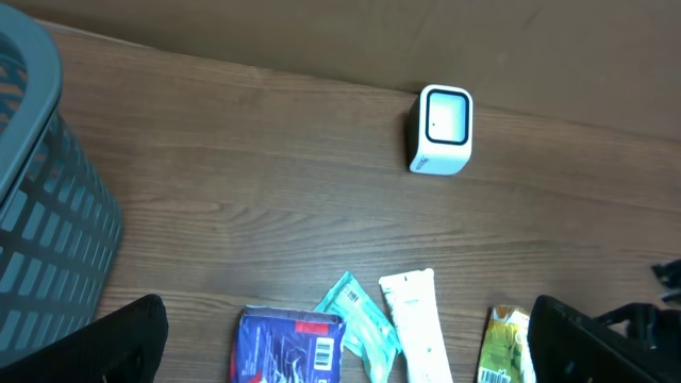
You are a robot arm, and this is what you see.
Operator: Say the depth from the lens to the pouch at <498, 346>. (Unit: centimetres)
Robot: The camera is 46.9 cm from the pouch at <498, 346>.
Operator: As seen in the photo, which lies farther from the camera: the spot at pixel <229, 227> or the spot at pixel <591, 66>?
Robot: Looks like the spot at pixel <591, 66>.
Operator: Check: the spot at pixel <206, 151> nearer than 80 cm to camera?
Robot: Yes
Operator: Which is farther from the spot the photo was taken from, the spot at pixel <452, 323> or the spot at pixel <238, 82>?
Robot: The spot at pixel <238, 82>, by depth.
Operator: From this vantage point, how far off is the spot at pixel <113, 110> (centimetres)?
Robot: Estimated at 51.0 cm.
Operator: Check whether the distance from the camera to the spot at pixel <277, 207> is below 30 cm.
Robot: No
